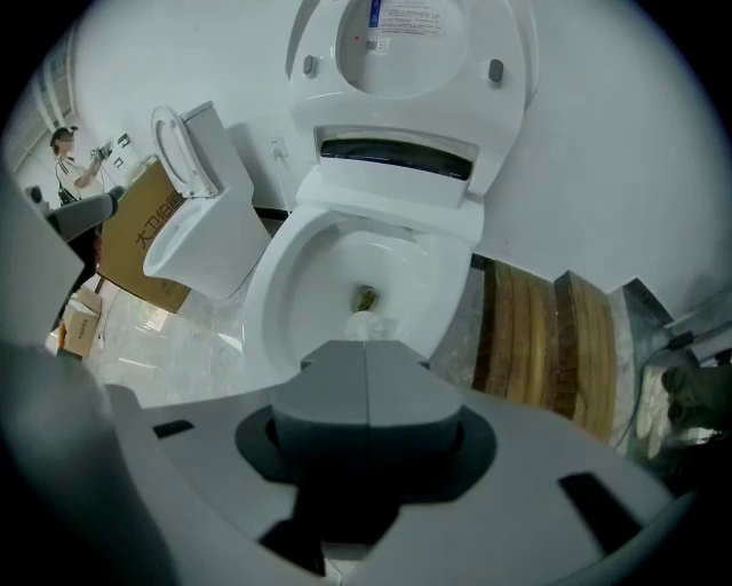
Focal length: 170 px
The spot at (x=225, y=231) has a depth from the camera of 0.588 meters.
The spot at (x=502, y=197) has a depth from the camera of 0.413 meters.
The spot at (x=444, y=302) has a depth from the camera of 0.258 meters.
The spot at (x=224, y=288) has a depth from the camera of 0.695 meters.
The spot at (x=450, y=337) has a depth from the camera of 0.613 meters.
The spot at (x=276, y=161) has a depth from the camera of 0.571 meters.
